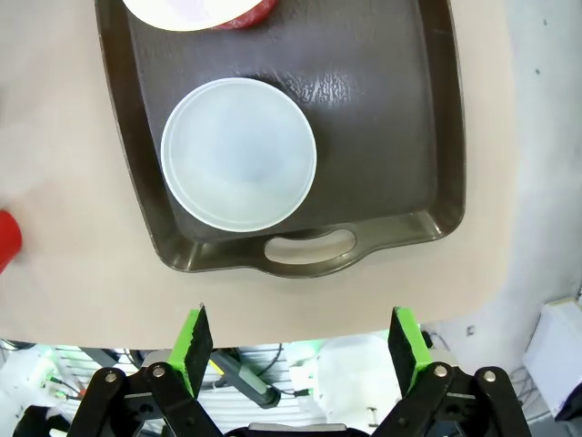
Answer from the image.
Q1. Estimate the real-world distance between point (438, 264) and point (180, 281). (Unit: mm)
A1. ~277 mm.

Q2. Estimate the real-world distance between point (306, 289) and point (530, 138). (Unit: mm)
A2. ~1300 mm.

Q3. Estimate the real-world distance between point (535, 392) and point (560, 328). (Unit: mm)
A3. ~1012 mm.

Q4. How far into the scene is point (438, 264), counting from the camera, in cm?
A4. ~32.3 cm.

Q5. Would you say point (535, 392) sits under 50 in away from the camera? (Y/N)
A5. N.

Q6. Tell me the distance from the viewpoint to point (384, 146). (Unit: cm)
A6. ~27.2 cm.

